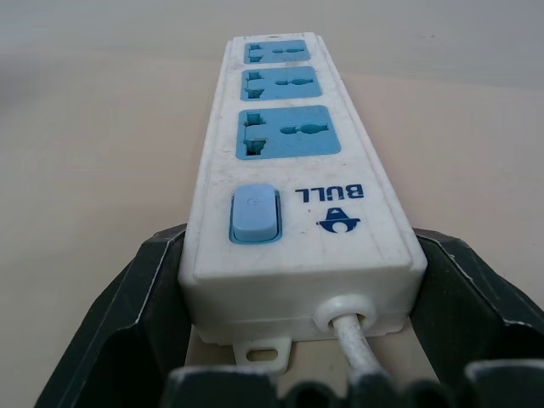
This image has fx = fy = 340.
[request] Guess how far the power strip near x=301, y=241 is from the lens. Report lengths in metres. Use a full sentence.
[reply] In this image, the depth of the power strip near x=301, y=241 is roughly 0.077 m.
[request] What's the actual width across the blue switch near x=253, y=223? Report lengths in metres. Use a full sentence.
[reply] Edge to edge, the blue switch near x=253, y=223 spans 0.011 m.
